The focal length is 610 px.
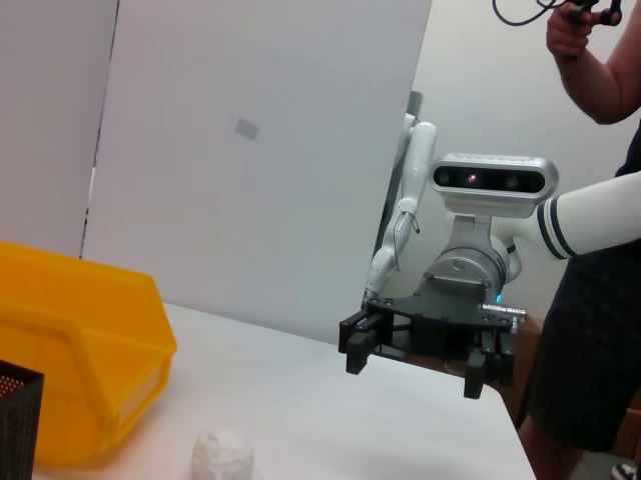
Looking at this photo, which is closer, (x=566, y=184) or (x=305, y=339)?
(x=305, y=339)

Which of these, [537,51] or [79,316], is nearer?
[79,316]

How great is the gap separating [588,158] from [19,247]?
2.644m

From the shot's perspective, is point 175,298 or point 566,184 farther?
point 566,184

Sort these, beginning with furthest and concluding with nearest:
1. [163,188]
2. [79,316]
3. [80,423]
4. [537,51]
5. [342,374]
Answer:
[537,51], [163,188], [342,374], [79,316], [80,423]

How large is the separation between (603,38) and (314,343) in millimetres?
2266

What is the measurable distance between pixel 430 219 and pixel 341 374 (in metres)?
2.178

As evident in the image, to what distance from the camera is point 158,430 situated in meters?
0.525

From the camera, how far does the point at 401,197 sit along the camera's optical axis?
2.377 meters

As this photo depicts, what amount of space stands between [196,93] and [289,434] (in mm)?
479

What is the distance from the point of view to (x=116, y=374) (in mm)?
528

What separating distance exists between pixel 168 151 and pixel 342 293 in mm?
310

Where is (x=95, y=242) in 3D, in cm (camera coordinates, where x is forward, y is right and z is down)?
(87.1, -30.9, 0.0)

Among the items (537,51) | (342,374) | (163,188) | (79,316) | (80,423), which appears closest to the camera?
(80,423)

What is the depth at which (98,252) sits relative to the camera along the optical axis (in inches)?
34.38

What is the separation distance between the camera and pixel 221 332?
2.599ft

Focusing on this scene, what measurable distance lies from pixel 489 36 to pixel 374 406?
2.368 meters

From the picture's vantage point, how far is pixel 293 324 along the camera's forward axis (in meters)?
0.869

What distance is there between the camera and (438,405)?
27.64 inches

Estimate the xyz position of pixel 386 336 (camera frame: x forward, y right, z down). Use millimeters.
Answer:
(476, 56, 73)

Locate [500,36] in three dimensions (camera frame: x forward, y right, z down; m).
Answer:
(2.654, 0.803, -0.892)

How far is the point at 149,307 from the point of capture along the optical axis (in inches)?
21.29

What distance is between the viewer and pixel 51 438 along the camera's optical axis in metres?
0.432
